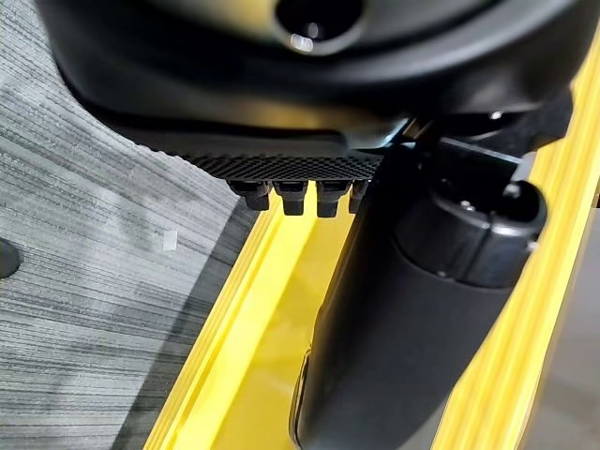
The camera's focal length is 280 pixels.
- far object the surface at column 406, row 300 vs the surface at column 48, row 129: The surface at column 48, row 129
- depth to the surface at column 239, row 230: 674 mm
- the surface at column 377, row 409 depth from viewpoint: 91 mm
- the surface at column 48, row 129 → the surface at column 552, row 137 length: 596 mm
